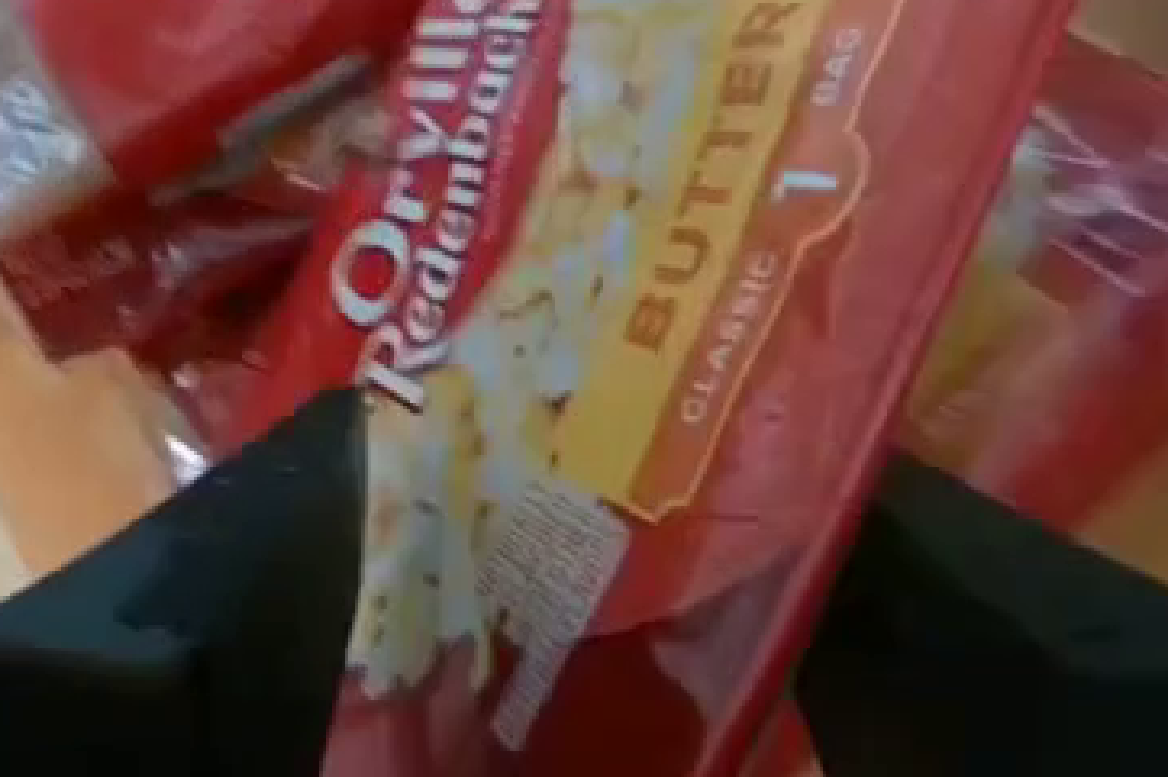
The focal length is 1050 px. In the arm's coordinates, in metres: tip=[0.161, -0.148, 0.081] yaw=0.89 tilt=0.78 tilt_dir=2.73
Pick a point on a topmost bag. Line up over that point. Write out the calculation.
Topmost bag: pixel (711, 282)
Where the gripper would land: (559, 429)
Gap right in the image: about 0.017 m
Gap up in the image: about 0.005 m
Image right, in the arm's axes = (cos(yaw), sin(yaw)) = (cos(0.89), sin(0.89)) = (0.629, 0.777)
Image up, in the arm's axes = (-sin(yaw), cos(yaw)) = (-0.777, 0.629)
Move = gap right * image right + gap up * image up = 0.017 * (0.629, 0.777) + 0.005 * (-0.777, 0.629) = (0.007, 0.016) m
New position = tip + move = (0.161, -0.148) + (0.007, 0.016) = (0.168, -0.132) m
Distance to move = sqrt(0.007^2 + 0.016^2) = 0.017 m
Lined up to begin with (within 0.02 m)? 0.017 < 0.02, so yes
